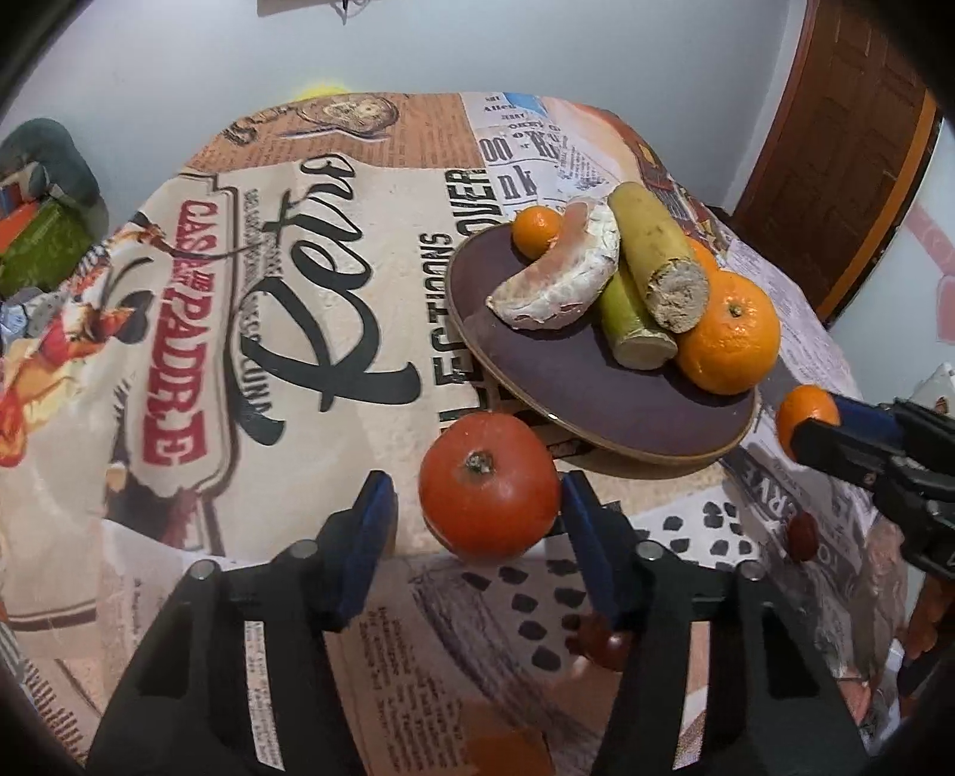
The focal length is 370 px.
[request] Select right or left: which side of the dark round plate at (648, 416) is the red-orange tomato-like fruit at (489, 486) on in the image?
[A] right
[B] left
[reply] B
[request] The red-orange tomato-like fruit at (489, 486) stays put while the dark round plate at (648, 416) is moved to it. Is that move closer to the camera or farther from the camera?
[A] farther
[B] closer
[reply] B
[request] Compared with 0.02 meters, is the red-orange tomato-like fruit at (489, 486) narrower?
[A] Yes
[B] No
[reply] B
